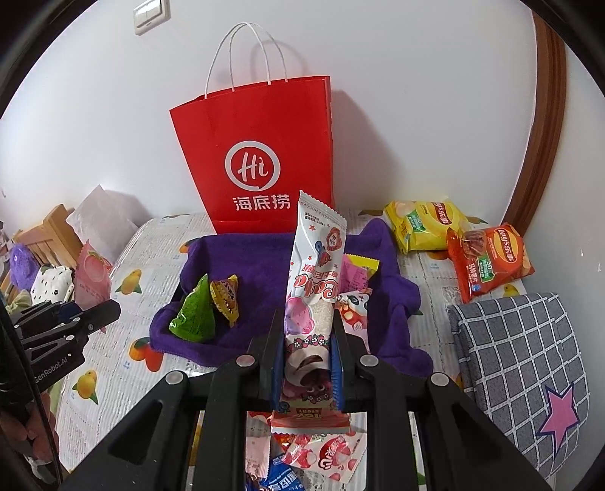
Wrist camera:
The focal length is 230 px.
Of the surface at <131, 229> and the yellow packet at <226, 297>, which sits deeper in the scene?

the surface at <131, 229>

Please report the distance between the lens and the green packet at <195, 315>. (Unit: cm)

26.7 centimetres

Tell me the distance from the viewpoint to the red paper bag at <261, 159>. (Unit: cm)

30.3 centimetres

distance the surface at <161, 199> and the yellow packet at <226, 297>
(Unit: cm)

40.2 centimetres

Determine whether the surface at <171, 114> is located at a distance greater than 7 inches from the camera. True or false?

true

